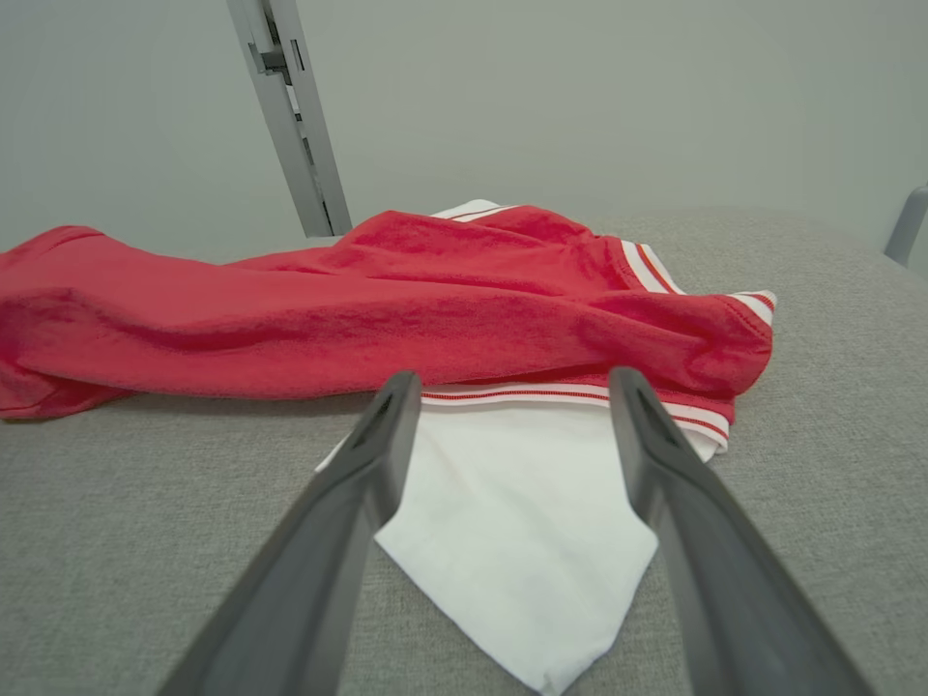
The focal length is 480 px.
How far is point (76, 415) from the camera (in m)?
0.241
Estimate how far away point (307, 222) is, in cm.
73.7
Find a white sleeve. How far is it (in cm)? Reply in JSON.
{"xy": [506, 522], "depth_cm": 18.2}
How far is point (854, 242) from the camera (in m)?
0.383
